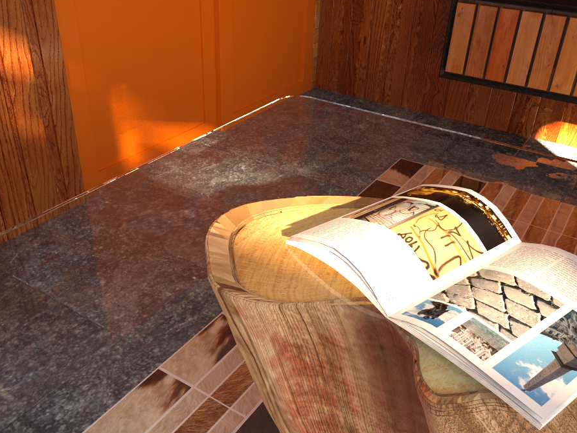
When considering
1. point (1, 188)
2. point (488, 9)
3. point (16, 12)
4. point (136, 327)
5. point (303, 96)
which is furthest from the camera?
point (488, 9)

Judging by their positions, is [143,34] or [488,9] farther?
[488,9]

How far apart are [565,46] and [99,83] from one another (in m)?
1.90

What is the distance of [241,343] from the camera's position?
0.68 meters

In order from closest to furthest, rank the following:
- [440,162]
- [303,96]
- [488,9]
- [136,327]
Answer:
[136,327]
[440,162]
[303,96]
[488,9]

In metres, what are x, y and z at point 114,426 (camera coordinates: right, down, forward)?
(-0.17, 0.21, 0.57)

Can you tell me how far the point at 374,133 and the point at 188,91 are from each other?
1.54 m

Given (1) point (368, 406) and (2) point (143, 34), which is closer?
(1) point (368, 406)

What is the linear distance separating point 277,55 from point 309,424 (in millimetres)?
2726

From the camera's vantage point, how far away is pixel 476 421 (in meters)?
0.60

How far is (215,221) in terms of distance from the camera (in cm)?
92

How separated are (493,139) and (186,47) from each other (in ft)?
5.17

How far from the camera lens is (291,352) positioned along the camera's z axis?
2.20 ft

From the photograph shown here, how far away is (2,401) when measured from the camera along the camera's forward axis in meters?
0.59

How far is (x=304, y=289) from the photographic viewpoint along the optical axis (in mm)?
775

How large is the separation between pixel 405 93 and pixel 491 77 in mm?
661

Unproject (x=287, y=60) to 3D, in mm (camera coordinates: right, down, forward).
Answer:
(-8, -863, 3188)

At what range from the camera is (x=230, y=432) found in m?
0.57

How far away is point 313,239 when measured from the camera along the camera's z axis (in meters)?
0.82

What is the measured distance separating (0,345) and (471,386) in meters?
0.54

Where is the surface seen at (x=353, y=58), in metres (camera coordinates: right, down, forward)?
(0.37, -0.91, 3.31)

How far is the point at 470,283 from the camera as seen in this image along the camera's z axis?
30.6 inches

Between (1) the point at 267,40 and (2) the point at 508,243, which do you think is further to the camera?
(1) the point at 267,40
